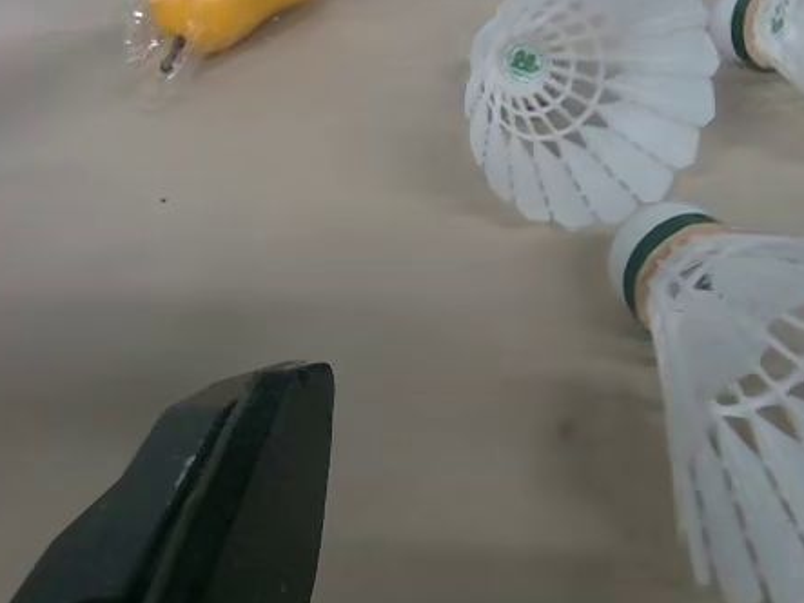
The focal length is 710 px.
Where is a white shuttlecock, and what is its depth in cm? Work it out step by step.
Pixel: (590, 89)
Opposite edges: (467, 104), (715, 69)
Apparent size = √((715 − 467)² + (104 − 69)²) = 250 px
Actual size ≈ 7.0 cm
Depth = focal length × actual size / apparent size = 710 × 7.0 / 250 = 19.9 cm
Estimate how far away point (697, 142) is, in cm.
20.0
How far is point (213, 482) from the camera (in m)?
0.063
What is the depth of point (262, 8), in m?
0.291
